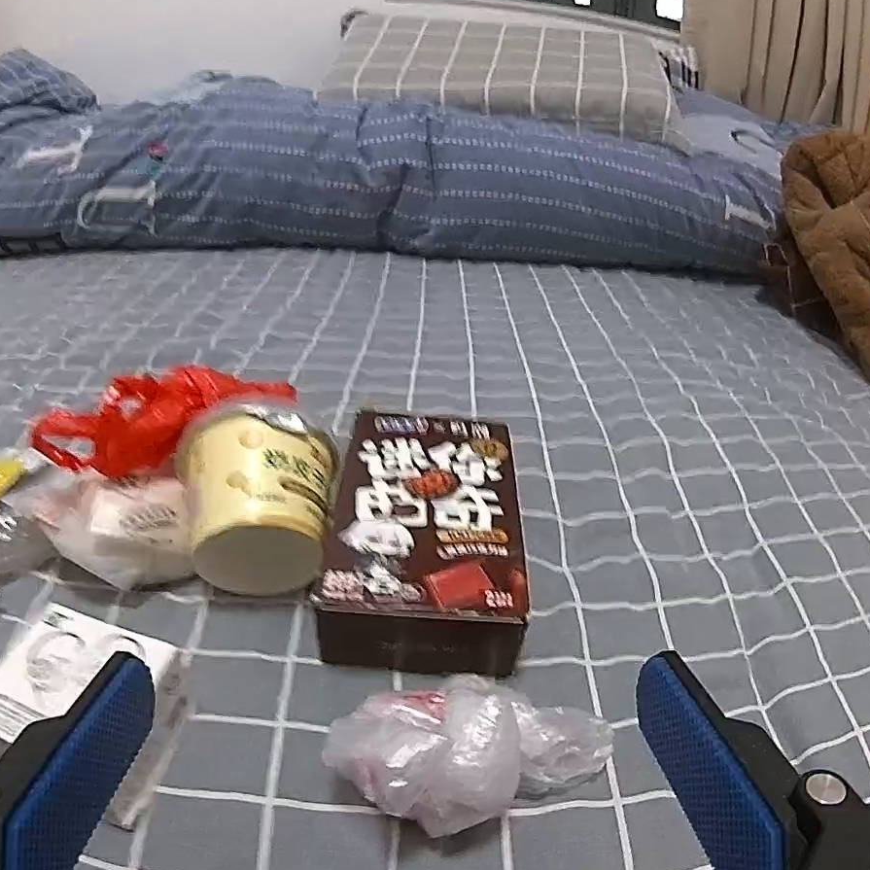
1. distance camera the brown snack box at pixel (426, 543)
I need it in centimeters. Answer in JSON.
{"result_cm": 26.7}
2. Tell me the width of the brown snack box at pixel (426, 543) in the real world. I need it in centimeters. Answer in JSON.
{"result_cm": 8.8}
